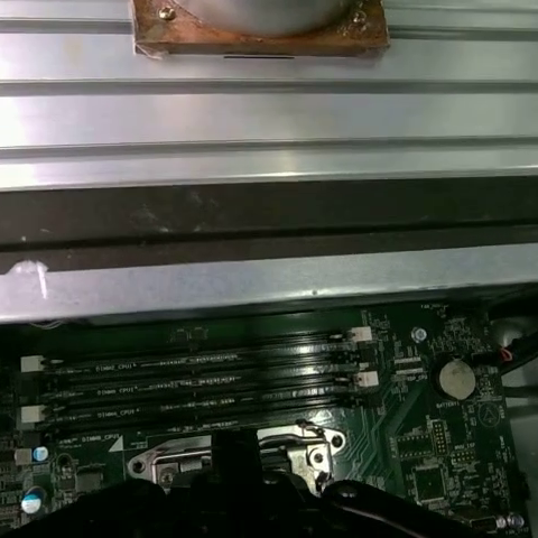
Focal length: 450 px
**Is the green motherboard located at (432, 448) neither right of the centre nor in the exact middle of the photo?**
no

**Moving the coin cell battery located at (457, 378) the greatest distance sideways to touch a side border, which border, left or right, would it touch?**
left

